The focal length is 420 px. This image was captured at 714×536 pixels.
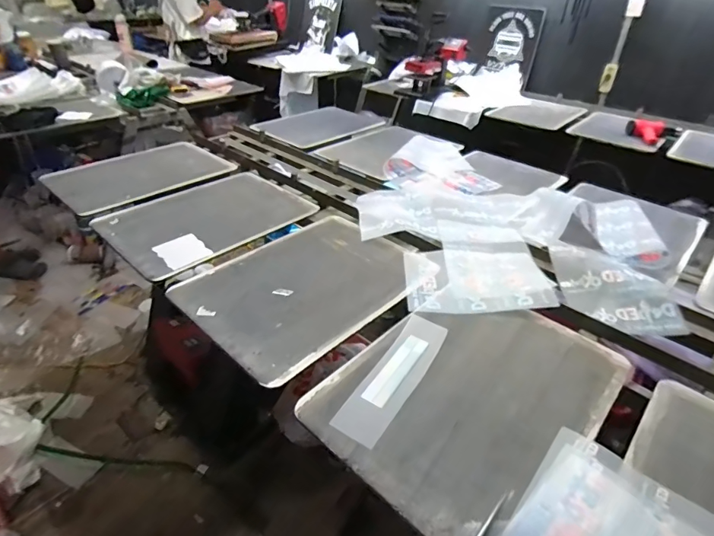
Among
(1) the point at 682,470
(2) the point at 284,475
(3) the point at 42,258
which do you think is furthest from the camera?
(3) the point at 42,258

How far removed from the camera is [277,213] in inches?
52.70

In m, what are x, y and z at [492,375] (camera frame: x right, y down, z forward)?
(0.262, 0.208, 0.818)

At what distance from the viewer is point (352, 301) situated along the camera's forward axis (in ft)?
3.200

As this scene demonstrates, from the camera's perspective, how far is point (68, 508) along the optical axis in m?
1.398

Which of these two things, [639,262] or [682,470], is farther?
[639,262]

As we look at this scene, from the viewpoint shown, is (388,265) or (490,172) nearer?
(388,265)

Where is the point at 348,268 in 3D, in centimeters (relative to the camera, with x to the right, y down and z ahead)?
(-2.2, 0.1, 109.4)

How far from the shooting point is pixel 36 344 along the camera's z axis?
1848mm

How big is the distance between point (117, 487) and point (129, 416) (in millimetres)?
283

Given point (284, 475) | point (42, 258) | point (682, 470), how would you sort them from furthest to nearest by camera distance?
1. point (42, 258)
2. point (284, 475)
3. point (682, 470)

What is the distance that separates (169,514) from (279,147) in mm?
1520

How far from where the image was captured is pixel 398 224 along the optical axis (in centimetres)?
125.4

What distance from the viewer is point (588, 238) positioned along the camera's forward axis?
4.456 ft

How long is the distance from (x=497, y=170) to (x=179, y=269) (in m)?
1.291

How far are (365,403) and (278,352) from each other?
0.693ft

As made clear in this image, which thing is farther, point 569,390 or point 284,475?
point 284,475

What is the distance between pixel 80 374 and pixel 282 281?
1.325m

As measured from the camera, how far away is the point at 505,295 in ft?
3.324

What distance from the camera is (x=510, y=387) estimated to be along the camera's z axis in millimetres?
798

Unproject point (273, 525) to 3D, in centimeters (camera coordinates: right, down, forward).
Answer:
(-27.2, 83.6, 137.6)

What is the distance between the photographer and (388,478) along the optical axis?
2.123ft

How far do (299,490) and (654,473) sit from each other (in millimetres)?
1116
